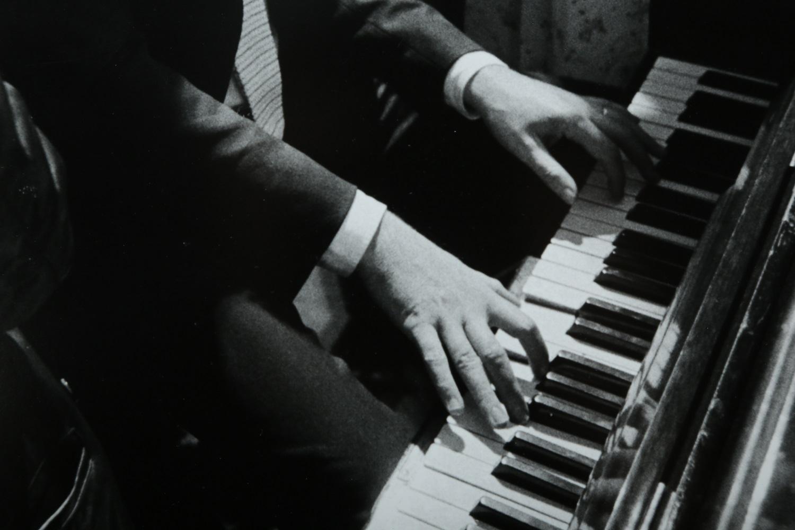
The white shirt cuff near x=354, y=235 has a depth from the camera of 111 cm.
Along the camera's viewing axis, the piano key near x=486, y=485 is 96 cm out.
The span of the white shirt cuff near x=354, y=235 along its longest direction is 8 cm.
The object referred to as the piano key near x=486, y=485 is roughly 13 cm long.
